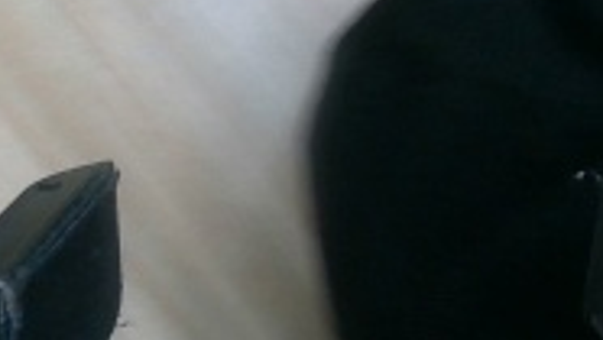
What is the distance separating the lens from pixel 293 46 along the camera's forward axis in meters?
0.230

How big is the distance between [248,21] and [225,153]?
4.5 cm

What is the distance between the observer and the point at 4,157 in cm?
20.8

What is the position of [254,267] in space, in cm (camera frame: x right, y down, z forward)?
(-1.4, 2.9, 21.3)

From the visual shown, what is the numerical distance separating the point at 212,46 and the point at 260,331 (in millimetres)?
91

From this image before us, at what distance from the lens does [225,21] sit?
0.228m

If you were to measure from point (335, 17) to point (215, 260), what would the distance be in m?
0.089

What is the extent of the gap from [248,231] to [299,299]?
0.026 meters

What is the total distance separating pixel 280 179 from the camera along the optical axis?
221mm

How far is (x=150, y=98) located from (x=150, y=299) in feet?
0.203

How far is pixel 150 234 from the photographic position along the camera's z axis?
210 mm

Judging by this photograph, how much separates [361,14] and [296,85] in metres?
0.031

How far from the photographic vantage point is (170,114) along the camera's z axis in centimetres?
21.9

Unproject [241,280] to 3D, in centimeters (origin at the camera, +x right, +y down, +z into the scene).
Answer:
(-1.8, 3.3, 21.2)

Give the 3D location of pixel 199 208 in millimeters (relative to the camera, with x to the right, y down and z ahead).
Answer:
(-31, 12, 214)

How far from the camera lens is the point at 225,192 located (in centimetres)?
21.7

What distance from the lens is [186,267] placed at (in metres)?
0.210

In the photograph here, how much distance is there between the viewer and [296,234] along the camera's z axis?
21.7 cm
